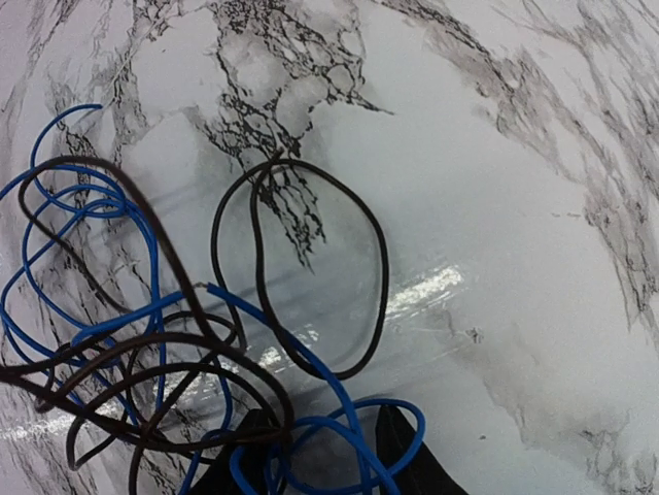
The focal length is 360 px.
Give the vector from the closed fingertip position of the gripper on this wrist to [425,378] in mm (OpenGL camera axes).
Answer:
(30, 12, -4)

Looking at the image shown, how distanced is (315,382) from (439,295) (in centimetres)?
4.5

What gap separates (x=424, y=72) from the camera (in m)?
0.116

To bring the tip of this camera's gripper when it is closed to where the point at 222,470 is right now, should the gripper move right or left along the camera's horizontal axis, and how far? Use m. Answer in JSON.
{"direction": "left", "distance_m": 0.022}

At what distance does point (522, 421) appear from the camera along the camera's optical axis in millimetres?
92

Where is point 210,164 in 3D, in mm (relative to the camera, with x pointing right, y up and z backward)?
(-37, 27, -114)

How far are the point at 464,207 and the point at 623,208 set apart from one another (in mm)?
71

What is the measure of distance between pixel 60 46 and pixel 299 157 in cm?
16.0

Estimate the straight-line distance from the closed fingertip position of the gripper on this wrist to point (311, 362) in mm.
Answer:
20

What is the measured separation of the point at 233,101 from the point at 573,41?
0.153m

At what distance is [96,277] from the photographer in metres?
0.110

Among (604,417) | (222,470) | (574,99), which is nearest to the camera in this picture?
(222,470)

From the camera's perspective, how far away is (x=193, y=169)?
114 mm

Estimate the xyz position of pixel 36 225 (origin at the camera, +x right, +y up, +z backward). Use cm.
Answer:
(-11.8, 0.8, -11.4)

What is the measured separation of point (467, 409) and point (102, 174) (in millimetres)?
151

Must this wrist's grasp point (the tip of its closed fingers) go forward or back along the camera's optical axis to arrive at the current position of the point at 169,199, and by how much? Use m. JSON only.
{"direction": "forward", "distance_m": 0.019}

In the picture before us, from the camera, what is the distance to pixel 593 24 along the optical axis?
0.387 ft

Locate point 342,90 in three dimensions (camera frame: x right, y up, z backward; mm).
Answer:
(7, 54, -116)

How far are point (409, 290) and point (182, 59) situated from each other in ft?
0.406

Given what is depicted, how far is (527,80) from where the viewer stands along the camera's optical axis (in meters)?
0.113

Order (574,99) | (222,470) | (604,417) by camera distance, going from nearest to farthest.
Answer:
(222,470) < (604,417) < (574,99)

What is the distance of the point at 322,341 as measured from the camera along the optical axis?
10.1cm

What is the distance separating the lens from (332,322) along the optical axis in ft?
0.335

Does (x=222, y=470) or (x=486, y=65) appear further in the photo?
(x=486, y=65)

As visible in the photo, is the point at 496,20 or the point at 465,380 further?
the point at 496,20

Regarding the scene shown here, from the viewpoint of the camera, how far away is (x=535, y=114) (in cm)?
11.0
